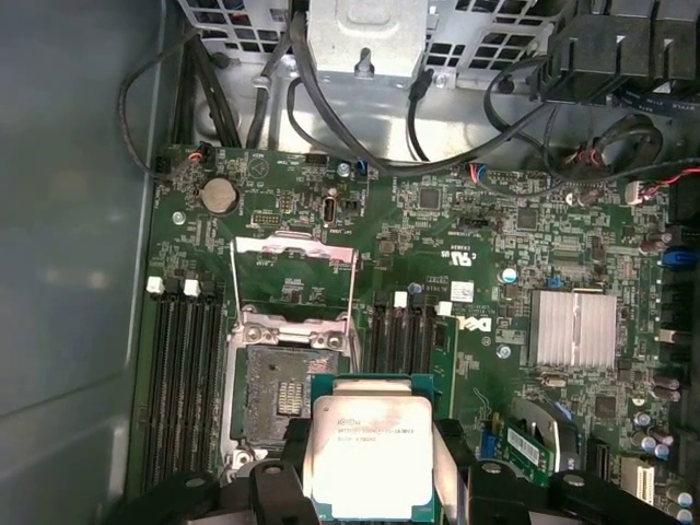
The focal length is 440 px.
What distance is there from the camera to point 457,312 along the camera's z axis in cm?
25.2

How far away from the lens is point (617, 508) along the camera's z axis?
94 millimetres

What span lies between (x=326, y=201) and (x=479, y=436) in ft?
0.527

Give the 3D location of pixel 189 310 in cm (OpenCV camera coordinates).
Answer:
(-9.0, 2.4, 24.8)

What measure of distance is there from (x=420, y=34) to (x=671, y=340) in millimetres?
217

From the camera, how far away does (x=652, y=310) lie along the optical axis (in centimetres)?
25.2

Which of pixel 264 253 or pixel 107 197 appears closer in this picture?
pixel 107 197

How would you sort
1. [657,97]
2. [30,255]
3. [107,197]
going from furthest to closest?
[107,197] → [657,97] → [30,255]

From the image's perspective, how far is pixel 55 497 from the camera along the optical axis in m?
0.193

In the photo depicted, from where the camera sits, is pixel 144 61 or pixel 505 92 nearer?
pixel 144 61

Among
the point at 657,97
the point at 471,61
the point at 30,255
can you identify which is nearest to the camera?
the point at 30,255

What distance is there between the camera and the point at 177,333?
0.249 m

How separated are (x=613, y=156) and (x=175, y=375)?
0.949 ft

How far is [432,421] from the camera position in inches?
6.14

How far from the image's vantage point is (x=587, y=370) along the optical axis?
9.82 inches

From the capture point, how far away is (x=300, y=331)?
24.4 centimetres

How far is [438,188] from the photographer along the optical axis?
0.841 ft

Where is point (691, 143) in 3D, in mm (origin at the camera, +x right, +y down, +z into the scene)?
(207, -74, 258)

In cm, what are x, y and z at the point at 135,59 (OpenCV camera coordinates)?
(-11.3, -11.0, 22.8)

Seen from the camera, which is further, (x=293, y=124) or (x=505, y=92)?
(x=505, y=92)

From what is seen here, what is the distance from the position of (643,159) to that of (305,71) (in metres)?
0.203

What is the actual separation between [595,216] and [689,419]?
0.403ft

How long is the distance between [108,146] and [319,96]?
10.6 cm
